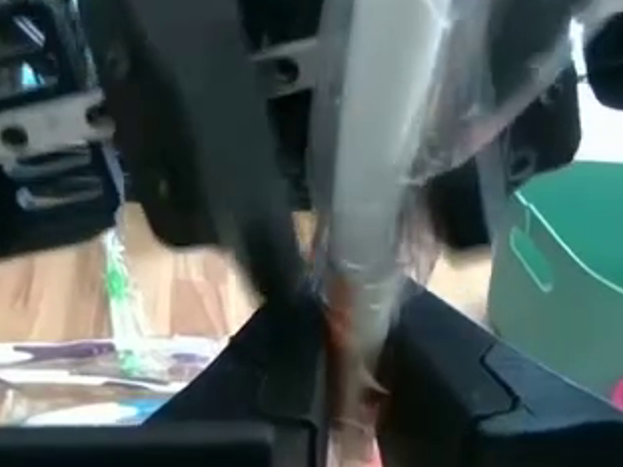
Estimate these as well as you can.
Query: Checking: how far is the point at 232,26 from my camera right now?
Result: 0.104 m.
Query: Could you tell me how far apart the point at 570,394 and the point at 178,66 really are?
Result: 0.077 m.
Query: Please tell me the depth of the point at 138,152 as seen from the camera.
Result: 0.124 m.
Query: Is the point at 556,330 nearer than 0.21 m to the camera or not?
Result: No.
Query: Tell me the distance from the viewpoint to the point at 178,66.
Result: 0.108 m.
